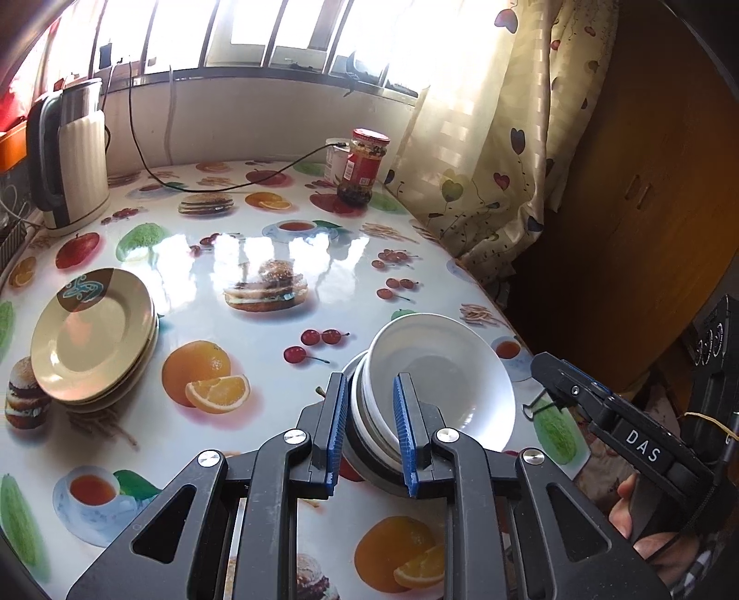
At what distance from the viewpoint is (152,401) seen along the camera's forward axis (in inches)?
6.83

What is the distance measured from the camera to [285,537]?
1.69 inches

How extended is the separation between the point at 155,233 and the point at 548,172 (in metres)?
1.045

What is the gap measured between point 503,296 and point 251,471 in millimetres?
864

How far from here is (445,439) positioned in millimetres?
77

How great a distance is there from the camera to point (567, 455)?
0.785ft

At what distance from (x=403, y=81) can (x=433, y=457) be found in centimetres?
81.3

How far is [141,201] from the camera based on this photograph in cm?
34.2

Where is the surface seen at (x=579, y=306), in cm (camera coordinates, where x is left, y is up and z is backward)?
(-75.5, 1.4, -80.5)

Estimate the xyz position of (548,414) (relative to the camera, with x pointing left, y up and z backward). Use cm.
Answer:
(-22.1, -12.7, -27.7)

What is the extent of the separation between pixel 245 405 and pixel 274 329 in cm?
8.3

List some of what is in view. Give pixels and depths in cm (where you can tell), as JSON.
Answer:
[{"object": "black cable", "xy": [201, 190]}, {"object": "kettle", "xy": [69, 153]}, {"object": "red-lidded jar", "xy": [364, 166], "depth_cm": 44.3}]

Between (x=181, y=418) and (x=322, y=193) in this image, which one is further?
(x=322, y=193)

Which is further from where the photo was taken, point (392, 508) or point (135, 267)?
point (135, 267)

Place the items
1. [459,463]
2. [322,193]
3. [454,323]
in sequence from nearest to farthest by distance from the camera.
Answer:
[459,463] → [454,323] → [322,193]

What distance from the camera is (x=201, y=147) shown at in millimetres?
473

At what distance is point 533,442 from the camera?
0.246 meters

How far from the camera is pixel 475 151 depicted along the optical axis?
51.1cm
